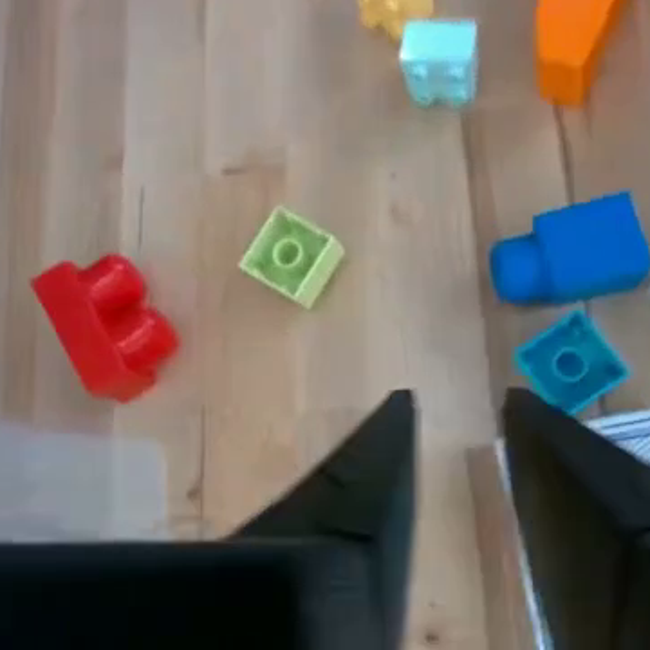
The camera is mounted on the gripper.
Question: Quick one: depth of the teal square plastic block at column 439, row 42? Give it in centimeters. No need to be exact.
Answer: Roughly 25 cm

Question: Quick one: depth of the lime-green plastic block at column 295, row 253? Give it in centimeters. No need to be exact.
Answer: Roughly 26 cm

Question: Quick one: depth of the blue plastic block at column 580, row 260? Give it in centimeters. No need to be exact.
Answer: Roughly 22 cm

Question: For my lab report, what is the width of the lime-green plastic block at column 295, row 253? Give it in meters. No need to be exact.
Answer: Roughly 0.04 m

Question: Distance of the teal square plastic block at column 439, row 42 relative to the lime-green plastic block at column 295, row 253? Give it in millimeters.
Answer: Roughly 111 mm

